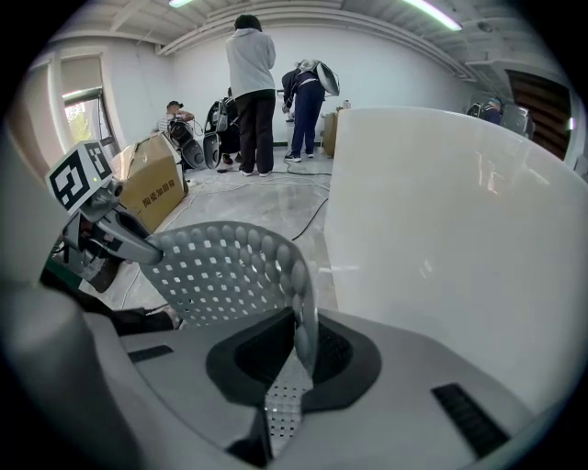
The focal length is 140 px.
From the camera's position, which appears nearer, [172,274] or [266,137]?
[172,274]

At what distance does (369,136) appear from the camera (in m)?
0.225

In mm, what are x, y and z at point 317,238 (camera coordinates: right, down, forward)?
(117, -1, 722)

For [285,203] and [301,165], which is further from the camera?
[301,165]

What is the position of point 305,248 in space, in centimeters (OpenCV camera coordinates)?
(5.1, 4.9, 67.6)

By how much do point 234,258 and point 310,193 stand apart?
984mm

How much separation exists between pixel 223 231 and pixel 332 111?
2802mm

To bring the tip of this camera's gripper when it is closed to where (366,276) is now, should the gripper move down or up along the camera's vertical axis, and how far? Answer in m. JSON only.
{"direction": "down", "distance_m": 0.031}

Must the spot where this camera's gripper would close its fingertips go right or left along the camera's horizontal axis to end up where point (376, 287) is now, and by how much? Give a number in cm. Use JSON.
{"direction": "right", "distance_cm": 16.2}

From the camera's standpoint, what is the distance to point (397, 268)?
0.179 meters

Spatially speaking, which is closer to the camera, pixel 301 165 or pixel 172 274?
pixel 172 274

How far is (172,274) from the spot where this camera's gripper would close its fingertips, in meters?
0.180

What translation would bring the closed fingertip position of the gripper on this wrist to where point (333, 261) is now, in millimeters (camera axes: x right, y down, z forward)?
(166, 43, 461)

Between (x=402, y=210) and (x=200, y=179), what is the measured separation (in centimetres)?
196.4

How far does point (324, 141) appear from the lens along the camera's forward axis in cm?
191.0

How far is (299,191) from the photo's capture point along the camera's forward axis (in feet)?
3.537

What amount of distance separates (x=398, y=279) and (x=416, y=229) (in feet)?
0.262

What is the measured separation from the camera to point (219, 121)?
1192mm

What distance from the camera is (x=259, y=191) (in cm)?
110.7

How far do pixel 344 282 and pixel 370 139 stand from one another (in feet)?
1.293

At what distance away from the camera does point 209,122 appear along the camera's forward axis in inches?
49.08

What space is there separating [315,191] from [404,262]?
1.002 meters

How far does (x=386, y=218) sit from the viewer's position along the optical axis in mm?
209

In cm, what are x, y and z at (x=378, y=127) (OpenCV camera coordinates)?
(15.1, -20.3, 19.1)

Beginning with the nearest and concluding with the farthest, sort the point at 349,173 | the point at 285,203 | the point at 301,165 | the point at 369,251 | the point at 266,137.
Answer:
1. the point at 369,251
2. the point at 349,173
3. the point at 285,203
4. the point at 266,137
5. the point at 301,165

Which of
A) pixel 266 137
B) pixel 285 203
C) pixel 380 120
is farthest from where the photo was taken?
pixel 266 137

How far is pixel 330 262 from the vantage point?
0.613 m
